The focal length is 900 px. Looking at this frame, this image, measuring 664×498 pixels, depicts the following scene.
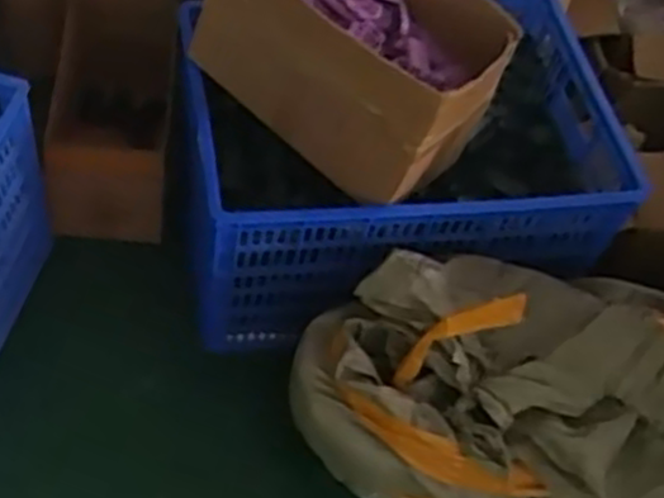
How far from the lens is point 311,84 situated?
4.009 feet

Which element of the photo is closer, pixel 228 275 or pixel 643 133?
pixel 228 275

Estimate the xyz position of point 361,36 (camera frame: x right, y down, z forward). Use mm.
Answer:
(37, -287, 1231)

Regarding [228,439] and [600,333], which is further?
[228,439]

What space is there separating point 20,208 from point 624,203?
0.89 meters

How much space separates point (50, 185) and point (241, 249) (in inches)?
15.17

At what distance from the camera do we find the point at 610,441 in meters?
1.23

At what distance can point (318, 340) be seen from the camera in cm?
131.7

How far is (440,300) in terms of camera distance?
49.21 inches

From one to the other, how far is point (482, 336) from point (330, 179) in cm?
30.0

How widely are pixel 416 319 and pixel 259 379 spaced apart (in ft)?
1.14

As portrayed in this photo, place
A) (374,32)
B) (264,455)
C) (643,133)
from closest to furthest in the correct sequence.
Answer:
1. (374,32)
2. (264,455)
3. (643,133)

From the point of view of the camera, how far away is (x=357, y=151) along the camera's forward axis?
1.23 m

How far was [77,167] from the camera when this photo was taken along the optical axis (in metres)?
1.40

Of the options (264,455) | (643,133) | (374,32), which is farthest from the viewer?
(643,133)

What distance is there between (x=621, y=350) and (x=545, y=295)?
4.77 inches

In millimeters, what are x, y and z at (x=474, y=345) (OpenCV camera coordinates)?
(191, 132, 1265)

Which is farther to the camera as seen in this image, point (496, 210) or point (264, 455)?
point (264, 455)

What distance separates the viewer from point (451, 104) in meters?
1.13

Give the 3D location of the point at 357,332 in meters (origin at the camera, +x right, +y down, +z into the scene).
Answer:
(0.033, 0.118, 1.278)

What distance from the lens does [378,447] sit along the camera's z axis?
4.065 feet

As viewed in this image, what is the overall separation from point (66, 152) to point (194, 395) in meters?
0.45

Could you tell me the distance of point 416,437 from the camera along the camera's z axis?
4.003 feet
